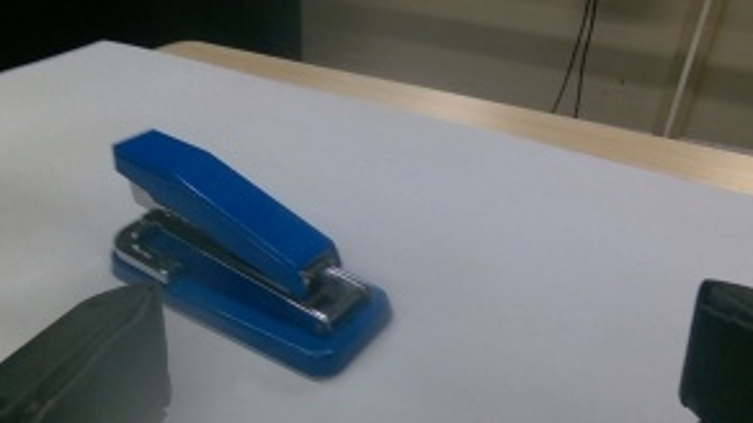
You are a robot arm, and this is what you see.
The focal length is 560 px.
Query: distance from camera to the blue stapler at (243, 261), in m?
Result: 0.228 m.
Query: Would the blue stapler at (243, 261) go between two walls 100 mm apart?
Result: Yes.
